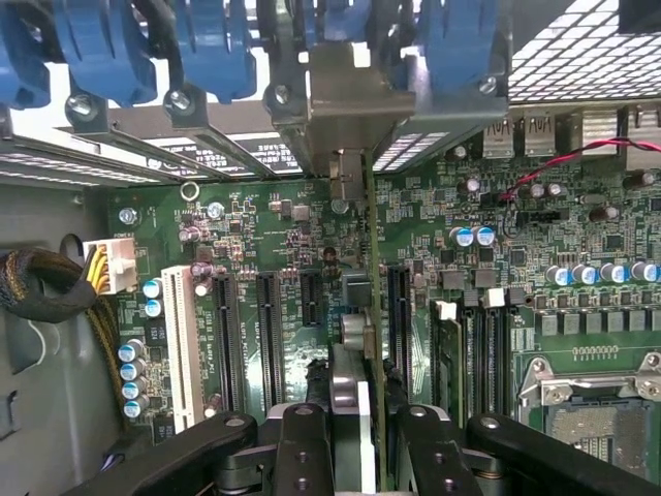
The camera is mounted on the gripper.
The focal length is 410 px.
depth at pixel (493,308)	7 in
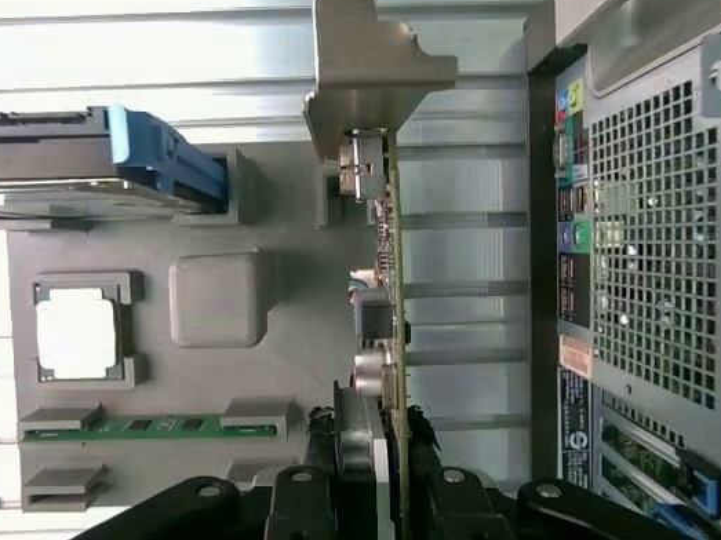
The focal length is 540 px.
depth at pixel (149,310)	12 in
